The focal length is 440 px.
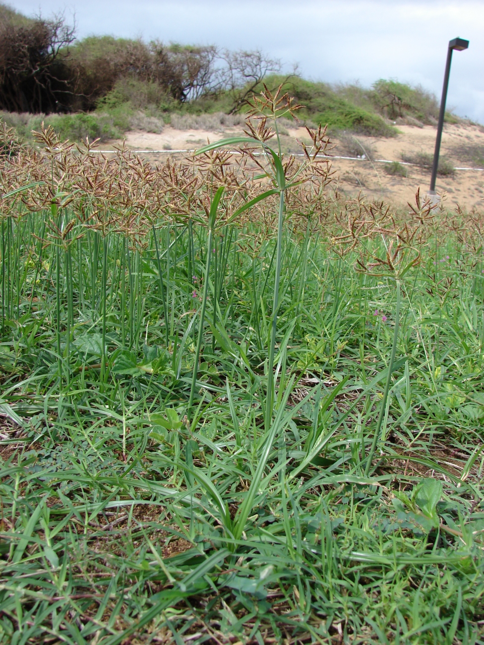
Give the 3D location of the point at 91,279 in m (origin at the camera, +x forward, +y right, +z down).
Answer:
(2.16, -0.74, -0.21)

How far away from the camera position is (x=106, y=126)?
14.5 m

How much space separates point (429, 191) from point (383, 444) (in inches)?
306

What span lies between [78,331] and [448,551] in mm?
1634

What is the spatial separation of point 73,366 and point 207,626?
110 cm

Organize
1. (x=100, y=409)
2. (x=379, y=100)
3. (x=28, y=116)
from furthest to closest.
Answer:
(x=379, y=100) → (x=28, y=116) → (x=100, y=409)

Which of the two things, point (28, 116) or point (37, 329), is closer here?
point (37, 329)

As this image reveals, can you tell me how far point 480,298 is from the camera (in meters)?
2.81

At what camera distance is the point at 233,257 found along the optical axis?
100 inches

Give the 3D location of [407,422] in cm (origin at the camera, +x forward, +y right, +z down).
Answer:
(172, 65, 39)

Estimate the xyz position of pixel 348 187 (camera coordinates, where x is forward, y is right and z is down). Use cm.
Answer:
(1220, 296, -375)

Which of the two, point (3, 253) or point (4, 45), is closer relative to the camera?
point (3, 253)

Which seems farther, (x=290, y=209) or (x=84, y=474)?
(x=290, y=209)

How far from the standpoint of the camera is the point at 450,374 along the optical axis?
6.32ft

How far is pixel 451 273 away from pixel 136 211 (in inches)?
94.7

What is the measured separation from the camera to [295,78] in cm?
2545

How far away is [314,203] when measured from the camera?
2.14 metres

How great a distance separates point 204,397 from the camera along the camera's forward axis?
1.63 meters

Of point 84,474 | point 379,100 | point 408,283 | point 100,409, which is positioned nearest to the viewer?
point 84,474

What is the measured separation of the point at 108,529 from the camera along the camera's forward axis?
1178 millimetres

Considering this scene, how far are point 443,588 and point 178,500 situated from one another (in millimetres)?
677

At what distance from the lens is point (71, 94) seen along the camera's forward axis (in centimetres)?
2017

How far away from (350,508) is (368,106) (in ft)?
101
